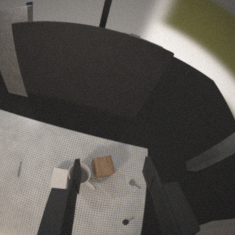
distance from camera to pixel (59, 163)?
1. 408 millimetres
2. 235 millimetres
1. 408 millimetres
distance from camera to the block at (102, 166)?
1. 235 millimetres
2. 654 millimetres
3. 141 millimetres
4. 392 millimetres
4. 392 millimetres
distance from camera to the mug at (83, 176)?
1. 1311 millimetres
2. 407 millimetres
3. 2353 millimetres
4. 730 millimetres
2. 407 millimetres
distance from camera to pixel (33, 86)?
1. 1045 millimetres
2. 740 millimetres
2. 740 millimetres
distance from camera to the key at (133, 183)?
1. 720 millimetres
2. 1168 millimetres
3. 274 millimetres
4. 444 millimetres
4. 444 millimetres
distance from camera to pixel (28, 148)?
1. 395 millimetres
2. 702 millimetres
1. 395 millimetres
